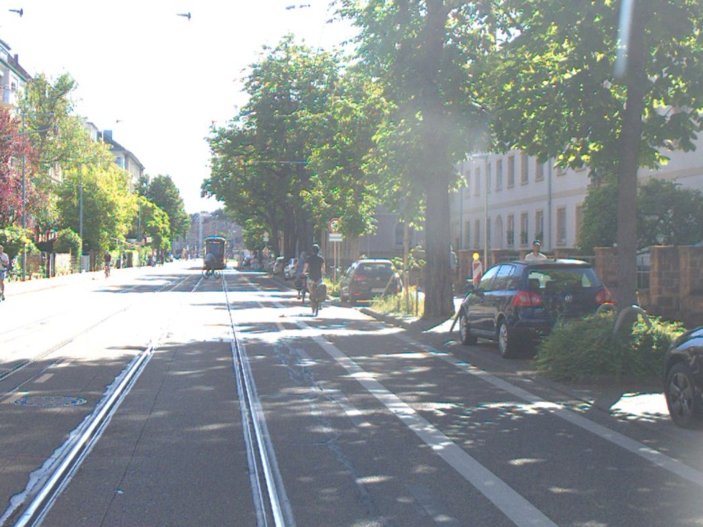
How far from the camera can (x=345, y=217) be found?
45664 millimetres

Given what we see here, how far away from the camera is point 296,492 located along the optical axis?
747cm

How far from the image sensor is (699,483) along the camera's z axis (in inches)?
336

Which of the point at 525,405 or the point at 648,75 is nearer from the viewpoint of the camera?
the point at 525,405

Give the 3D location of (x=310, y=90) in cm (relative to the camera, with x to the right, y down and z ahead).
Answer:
(-233, -931, 6564)

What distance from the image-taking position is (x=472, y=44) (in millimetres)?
25065

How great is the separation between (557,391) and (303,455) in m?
5.99

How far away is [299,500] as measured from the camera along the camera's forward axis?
725cm

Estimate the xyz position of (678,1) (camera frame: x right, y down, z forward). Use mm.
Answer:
(3714, -2854, 13621)

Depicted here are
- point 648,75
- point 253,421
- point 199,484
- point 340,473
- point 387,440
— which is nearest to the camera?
point 199,484

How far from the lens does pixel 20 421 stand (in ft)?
33.4

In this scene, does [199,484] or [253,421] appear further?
[253,421]

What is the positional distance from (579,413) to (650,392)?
7.25ft

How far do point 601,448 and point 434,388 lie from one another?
4.16m

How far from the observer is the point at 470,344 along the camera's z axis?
20.2 metres

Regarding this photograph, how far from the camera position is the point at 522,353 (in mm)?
18658

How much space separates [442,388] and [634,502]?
6378mm

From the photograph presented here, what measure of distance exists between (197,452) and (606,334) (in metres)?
7.86

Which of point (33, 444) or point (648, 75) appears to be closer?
point (33, 444)

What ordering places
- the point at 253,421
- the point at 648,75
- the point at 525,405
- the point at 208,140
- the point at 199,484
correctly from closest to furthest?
the point at 199,484
the point at 253,421
the point at 525,405
the point at 648,75
the point at 208,140

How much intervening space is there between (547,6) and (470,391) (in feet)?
19.2

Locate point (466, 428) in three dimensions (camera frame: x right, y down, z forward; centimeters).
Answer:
(103, 142, 1064)

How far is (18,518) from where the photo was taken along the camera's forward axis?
677 centimetres
